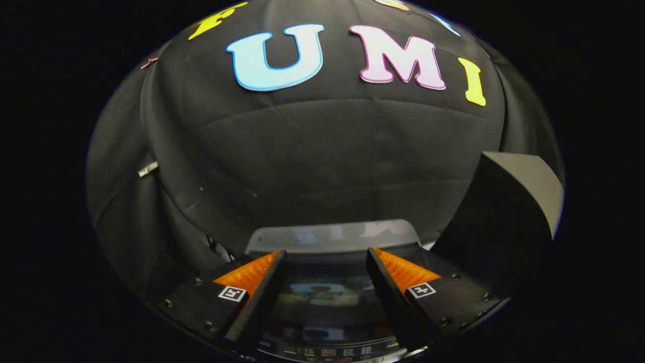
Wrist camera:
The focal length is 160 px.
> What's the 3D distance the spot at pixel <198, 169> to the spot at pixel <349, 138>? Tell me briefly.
476 millimetres or so.
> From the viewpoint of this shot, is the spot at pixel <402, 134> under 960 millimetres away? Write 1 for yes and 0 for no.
1
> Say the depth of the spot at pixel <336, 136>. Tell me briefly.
389 millimetres from the camera.
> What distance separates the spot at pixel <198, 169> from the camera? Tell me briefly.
About 397 millimetres.
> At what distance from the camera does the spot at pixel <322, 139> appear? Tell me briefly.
390 millimetres from the camera.
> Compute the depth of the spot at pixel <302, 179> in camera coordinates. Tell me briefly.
Depth: 443 millimetres.
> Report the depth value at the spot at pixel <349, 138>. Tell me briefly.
Around 394 millimetres.
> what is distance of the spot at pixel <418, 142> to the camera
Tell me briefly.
Depth: 403 millimetres.
